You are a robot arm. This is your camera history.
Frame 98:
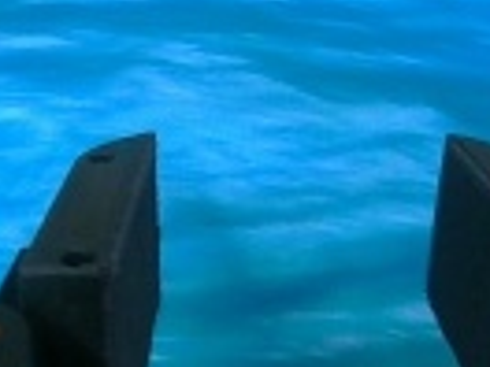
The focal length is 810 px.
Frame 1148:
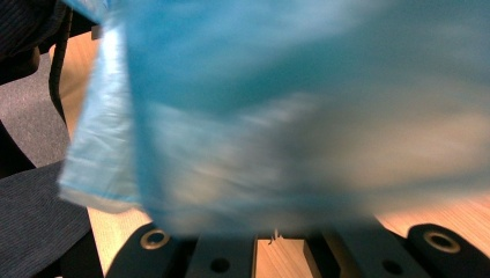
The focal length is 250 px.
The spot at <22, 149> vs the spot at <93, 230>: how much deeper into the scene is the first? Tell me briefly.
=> By about 82.4 cm.
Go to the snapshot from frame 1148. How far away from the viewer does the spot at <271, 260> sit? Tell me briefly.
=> 22.7 cm, roughly.
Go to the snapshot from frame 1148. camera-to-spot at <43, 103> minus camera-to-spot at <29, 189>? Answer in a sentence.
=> It's 94.7 cm deeper.
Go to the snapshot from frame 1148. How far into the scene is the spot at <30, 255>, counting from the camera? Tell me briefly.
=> Somewhere near 24.9 cm.
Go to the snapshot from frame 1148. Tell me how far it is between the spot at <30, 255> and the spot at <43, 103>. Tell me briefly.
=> Around 130.4 cm, point to point.
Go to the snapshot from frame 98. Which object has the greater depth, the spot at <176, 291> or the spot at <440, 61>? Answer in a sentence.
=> The more distant is the spot at <440, 61>.
